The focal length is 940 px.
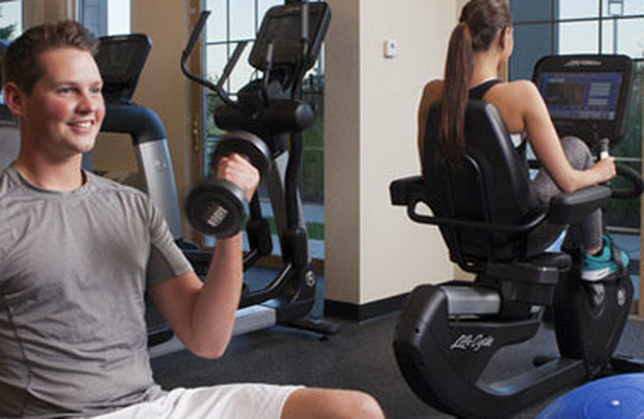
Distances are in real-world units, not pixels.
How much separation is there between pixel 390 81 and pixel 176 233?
1.29 metres

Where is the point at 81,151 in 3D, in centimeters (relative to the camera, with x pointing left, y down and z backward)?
(42, -10, -161)

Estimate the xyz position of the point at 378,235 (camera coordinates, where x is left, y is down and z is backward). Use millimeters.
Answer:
(-273, 122, -4619)

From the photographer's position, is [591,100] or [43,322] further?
[591,100]

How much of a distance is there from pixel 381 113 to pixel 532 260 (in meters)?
1.83

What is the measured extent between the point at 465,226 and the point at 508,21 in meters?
0.64

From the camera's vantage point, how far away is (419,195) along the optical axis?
3.08 meters

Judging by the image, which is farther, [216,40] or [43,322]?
[216,40]

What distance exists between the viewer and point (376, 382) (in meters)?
3.52

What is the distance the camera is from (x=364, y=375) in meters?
3.61

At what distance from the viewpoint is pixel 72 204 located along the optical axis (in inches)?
63.6

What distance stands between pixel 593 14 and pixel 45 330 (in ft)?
12.1

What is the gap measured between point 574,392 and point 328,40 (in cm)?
308

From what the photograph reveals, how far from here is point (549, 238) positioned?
2921 millimetres

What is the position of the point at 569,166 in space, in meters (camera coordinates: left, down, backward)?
(-0.76, -0.13, -2.93)

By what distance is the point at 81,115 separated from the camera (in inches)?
62.5

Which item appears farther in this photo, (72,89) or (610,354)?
(610,354)

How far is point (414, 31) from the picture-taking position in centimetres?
470

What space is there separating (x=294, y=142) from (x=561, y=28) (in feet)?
5.02

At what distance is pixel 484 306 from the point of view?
2.78 metres

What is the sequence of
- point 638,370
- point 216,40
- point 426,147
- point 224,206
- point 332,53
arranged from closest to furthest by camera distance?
point 224,206 < point 426,147 < point 638,370 < point 332,53 < point 216,40

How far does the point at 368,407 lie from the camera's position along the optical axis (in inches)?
61.4

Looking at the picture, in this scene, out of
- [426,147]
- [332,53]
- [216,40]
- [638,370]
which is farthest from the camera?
[216,40]
